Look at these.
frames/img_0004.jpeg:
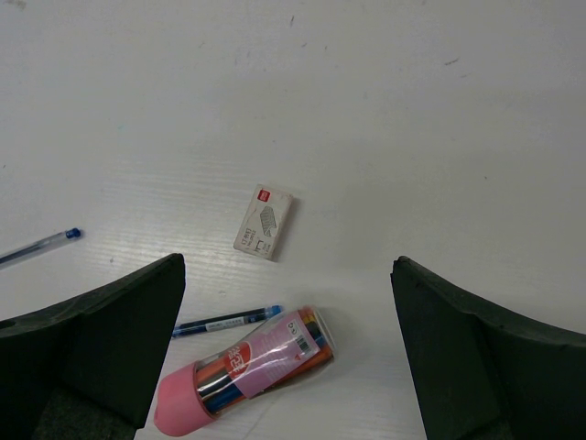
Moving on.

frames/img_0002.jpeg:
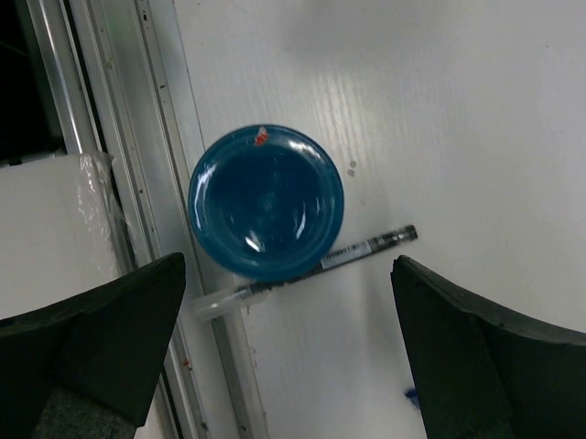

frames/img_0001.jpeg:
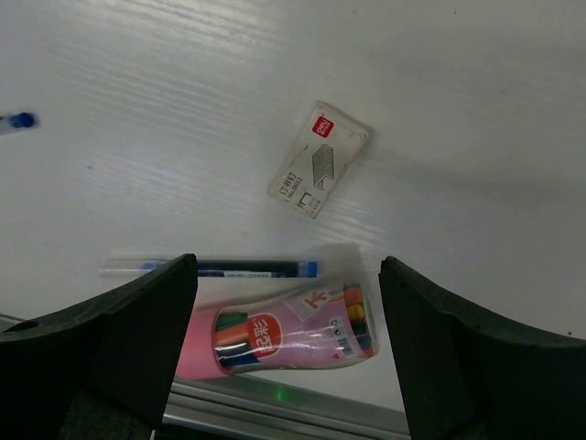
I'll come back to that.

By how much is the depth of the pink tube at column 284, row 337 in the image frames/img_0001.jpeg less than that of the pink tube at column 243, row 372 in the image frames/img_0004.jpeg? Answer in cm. 3.1 centimeters
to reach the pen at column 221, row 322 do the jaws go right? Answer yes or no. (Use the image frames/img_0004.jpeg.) no
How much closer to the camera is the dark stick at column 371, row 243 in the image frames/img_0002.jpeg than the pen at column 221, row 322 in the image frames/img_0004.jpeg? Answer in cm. 6.2 centimeters
